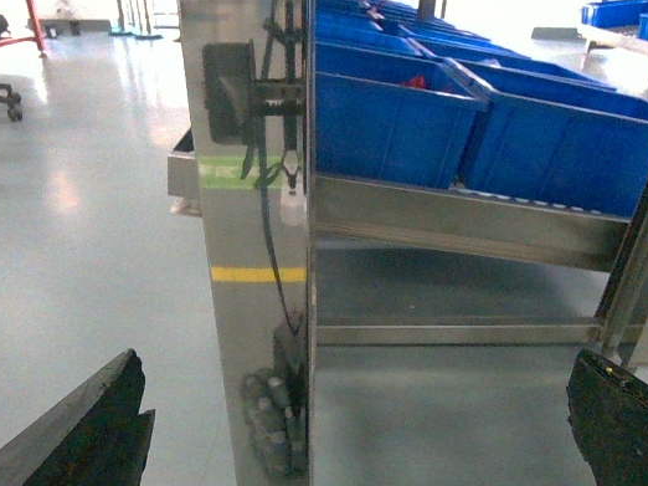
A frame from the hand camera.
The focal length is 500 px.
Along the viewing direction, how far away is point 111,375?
8.6 centimeters
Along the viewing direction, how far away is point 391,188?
82.3 centimeters
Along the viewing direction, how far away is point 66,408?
7.7 centimeters
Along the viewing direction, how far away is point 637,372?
92.1 centimeters
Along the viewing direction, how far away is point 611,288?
88.5 centimeters
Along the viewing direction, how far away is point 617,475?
8.6 centimeters
